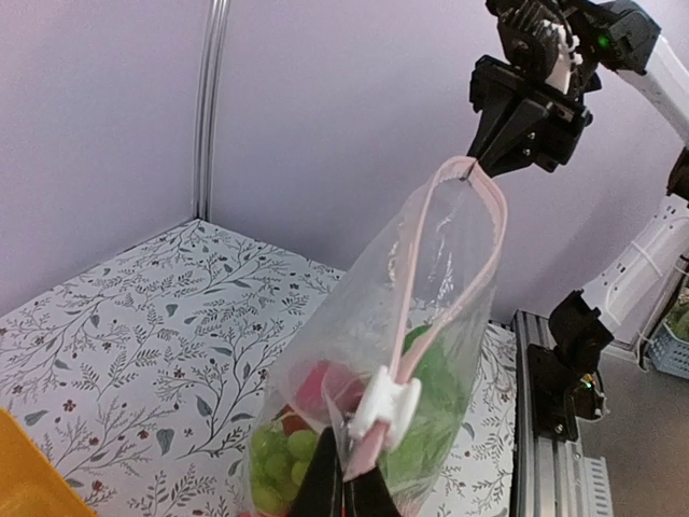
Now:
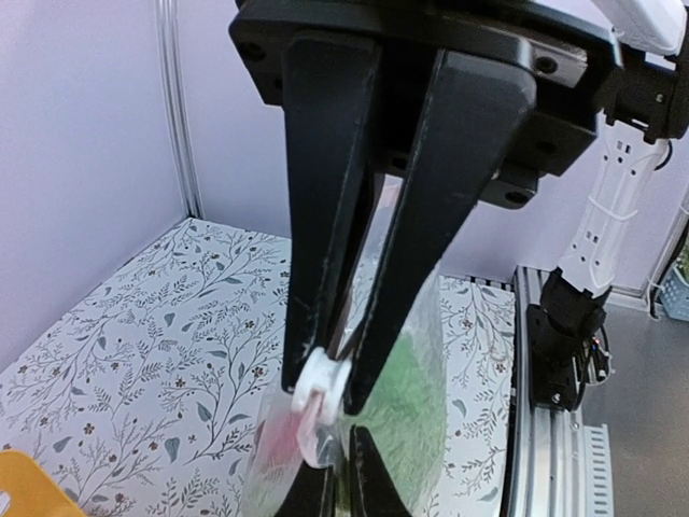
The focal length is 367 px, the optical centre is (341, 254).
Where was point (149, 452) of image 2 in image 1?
[137, 441]
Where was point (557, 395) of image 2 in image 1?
[559, 426]
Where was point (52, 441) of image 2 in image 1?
[24, 412]
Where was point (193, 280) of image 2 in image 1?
[199, 277]
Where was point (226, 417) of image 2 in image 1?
[228, 415]
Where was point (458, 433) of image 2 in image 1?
[467, 454]
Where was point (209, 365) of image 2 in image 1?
[212, 360]
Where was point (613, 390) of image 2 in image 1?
[608, 428]
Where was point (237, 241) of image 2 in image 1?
[246, 249]
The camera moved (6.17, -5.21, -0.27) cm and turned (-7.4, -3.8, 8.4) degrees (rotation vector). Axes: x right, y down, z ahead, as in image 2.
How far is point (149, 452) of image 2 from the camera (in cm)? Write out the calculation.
Match in image 1: (137, 441)
Lens distortion: too large to triangulate
Depth by eye ≈ 34.2 cm
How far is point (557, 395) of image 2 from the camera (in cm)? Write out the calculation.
Match in image 1: (559, 426)
Lens distortion: too large to triangulate
Depth by eye ≈ 39.3 cm
